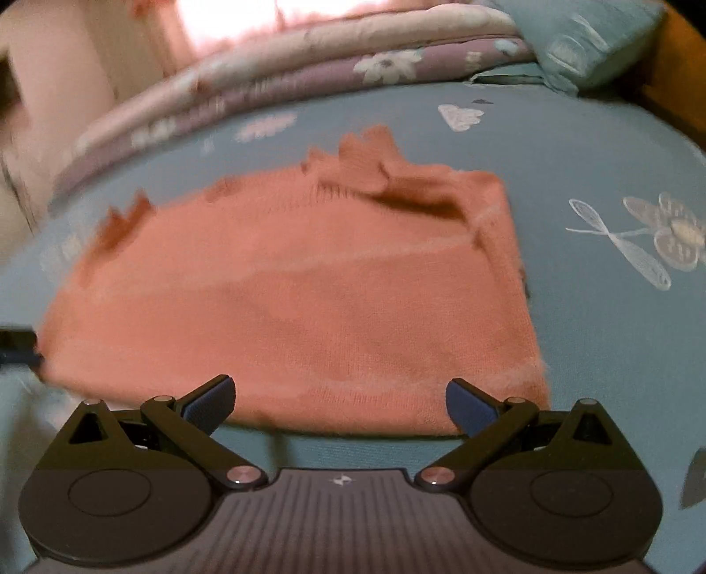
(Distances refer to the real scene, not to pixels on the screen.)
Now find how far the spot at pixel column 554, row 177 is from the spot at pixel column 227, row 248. 33.4 cm
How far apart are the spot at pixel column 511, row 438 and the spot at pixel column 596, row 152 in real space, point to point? 43.5 cm
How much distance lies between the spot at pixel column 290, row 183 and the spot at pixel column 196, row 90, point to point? 69.0 cm
